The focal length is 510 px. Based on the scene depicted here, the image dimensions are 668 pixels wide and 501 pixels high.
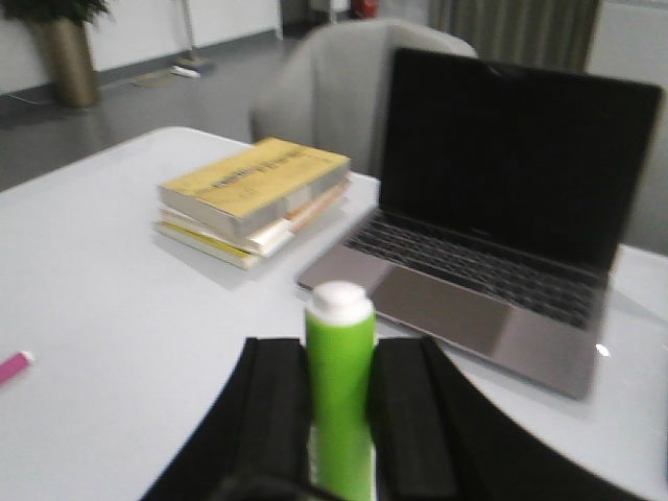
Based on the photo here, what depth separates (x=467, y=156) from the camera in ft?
2.07

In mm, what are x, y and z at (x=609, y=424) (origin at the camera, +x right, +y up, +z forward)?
(230, -153, 428)

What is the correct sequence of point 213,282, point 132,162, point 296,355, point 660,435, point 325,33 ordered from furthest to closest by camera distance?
point 325,33 → point 132,162 → point 213,282 → point 660,435 → point 296,355

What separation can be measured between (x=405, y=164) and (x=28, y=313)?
0.47m

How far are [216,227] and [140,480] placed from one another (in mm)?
289

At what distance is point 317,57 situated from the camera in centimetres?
106.7

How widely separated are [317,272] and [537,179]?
27.6 centimetres

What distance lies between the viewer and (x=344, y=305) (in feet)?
0.33

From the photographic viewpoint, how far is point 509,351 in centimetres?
48.4

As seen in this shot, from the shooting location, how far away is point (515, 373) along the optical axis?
1.528 feet

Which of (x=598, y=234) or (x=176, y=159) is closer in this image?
(x=598, y=234)

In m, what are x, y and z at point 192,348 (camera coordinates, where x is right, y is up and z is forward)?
(-0.132, -0.105, 0.494)

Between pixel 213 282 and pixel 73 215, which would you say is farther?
pixel 73 215

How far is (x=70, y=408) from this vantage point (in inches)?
16.98

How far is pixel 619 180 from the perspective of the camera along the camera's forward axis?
0.56m

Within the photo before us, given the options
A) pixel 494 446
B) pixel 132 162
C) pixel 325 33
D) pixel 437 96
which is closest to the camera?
pixel 494 446

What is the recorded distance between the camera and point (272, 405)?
90mm

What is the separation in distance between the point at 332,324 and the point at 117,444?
0.37m

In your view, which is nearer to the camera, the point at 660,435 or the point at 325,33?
the point at 660,435

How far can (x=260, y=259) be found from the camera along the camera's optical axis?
0.61m

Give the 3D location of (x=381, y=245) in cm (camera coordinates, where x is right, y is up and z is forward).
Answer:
(6.3, -0.9, 63.4)

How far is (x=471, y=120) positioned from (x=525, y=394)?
31.9cm

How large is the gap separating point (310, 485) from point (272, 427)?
0.01m
